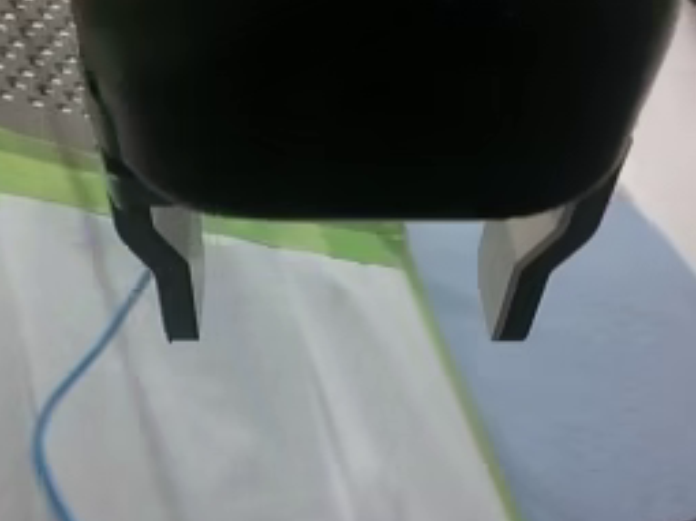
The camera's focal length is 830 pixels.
Is it the point at (378, 489) or the point at (525, 366) that's closer to the camera?
The point at (378, 489) is in front.
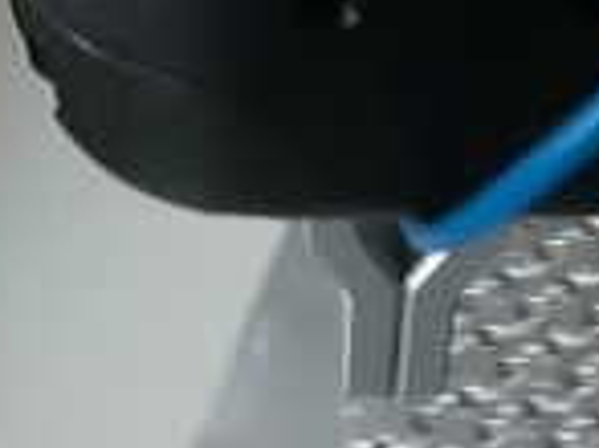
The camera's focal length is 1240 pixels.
Is it the point at (2, 140) or the point at (189, 323) that's closer to the camera?
The point at (189, 323) is in front.
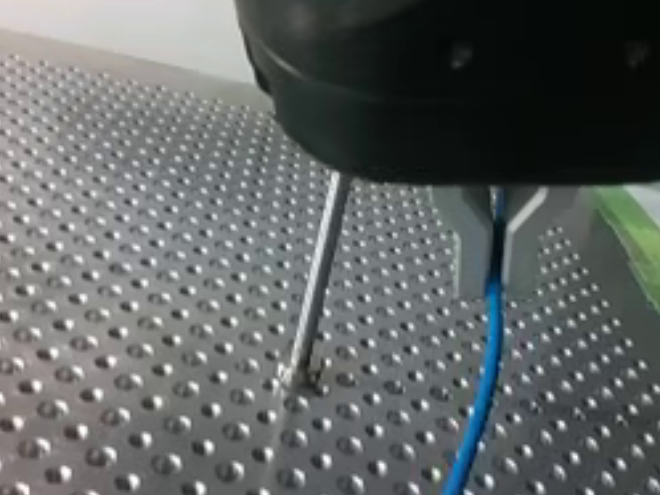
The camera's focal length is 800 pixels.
Is it the point at (173, 488) or the point at (414, 432) that's closer to the camera?
The point at (173, 488) is in front.
